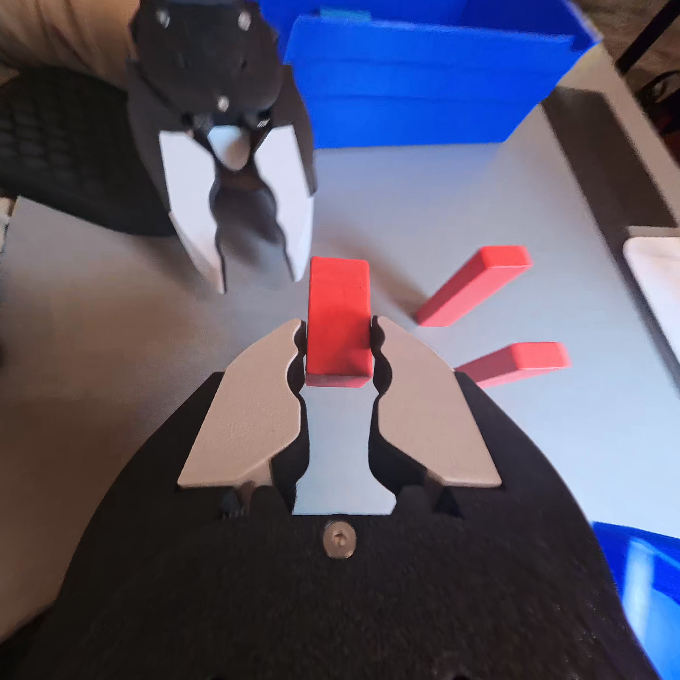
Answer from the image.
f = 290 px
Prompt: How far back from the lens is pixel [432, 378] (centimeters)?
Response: Looks like 9.1 centimeters.

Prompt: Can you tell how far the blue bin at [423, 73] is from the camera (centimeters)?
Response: About 24.5 centimeters from the camera.

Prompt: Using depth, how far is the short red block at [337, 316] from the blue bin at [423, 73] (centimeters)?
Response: About 25.6 centimeters.

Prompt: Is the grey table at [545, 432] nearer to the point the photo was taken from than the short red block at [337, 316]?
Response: No.

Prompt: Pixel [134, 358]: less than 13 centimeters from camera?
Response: No.

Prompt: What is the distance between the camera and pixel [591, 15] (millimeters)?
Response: Pixel [591, 15] sits about 2372 millimeters away.

